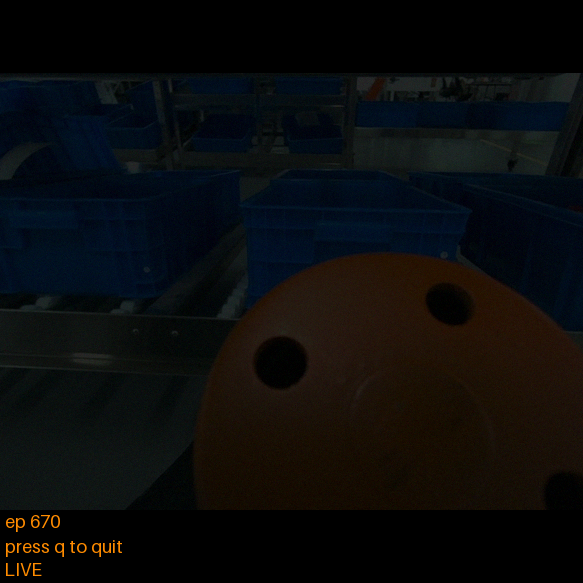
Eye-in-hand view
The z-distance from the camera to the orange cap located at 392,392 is 7 cm.
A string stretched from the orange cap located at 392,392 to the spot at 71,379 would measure 110 cm.
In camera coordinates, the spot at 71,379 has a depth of 96 cm.
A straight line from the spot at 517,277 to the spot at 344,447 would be 70 cm long.
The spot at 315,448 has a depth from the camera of 6 cm.
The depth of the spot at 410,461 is 6 cm.
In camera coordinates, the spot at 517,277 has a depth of 65 cm.
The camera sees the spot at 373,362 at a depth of 7 cm.
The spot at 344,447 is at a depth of 6 cm.
